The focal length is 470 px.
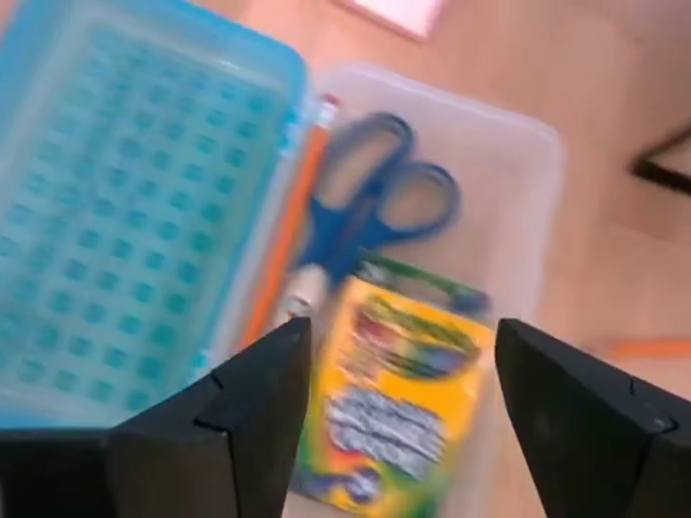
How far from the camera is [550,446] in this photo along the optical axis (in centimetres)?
8.0

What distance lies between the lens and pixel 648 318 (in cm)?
25.5

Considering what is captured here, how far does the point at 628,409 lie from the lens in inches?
2.48

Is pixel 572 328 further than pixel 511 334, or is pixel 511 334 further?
pixel 572 328

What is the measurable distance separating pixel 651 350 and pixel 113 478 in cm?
28.6

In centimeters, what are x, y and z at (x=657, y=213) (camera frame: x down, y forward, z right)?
(-2.7, 26.8, 18.5)

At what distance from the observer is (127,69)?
25.5 centimetres

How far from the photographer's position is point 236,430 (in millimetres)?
64

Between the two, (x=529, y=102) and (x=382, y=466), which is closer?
(x=382, y=466)

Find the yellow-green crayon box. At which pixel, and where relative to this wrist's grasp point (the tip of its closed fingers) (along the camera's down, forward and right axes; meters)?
[392,396], offset (0.040, 0.095, 0.007)

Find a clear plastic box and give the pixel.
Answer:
(529, 158)

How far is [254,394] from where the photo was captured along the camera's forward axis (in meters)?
0.072

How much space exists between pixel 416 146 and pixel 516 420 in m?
0.193

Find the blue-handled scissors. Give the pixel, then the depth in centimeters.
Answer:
[379,194], 25.2 centimeters

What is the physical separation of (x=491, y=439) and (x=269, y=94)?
221 millimetres

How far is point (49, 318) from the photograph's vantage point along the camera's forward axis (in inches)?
8.95

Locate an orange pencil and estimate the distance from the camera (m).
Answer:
[281, 236], 0.242 m

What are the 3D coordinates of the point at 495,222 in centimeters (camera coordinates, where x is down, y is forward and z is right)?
(-2.0, 25.8, 8.4)

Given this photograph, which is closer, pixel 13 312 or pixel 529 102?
pixel 13 312

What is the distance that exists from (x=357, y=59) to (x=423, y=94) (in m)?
0.054

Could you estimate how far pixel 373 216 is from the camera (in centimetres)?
24.9
